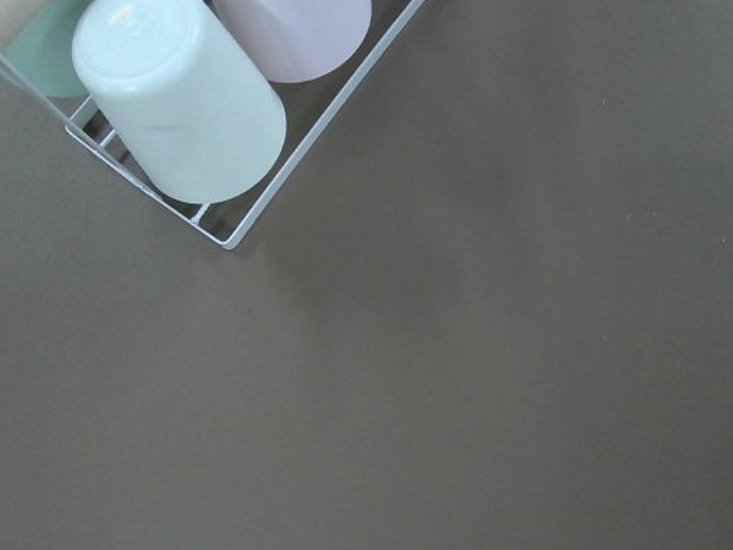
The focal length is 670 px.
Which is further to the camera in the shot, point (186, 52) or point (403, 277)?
point (403, 277)

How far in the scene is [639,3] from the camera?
0.42m

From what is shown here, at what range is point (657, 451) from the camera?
14.61 inches

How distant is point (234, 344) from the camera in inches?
15.63

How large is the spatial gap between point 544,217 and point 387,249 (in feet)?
0.31

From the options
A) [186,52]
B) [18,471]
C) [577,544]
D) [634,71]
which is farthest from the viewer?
[634,71]

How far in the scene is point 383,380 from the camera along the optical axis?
38.8 centimetres

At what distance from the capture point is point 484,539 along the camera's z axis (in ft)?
1.21

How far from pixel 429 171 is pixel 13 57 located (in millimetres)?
228

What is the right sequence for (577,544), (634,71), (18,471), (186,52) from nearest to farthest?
(186,52) → (577,544) → (18,471) → (634,71)

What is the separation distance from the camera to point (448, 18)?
16.93 inches

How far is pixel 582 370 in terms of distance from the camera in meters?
0.38

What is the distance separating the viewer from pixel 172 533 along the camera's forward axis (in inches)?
14.88

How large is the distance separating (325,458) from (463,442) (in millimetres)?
79

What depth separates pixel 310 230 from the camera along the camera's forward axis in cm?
40.8

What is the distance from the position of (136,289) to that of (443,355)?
0.19 meters

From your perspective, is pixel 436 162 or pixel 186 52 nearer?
pixel 186 52

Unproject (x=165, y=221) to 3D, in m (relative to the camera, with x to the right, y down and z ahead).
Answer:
(-0.124, -0.033, 0.414)

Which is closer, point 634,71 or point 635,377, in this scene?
point 635,377

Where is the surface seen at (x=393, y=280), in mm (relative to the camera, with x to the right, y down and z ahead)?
(16, 3, 399)

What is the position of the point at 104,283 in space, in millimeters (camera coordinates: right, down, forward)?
(-159, 5, 409)

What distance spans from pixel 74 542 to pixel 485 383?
0.25 metres

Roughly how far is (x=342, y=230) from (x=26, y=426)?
0.719ft
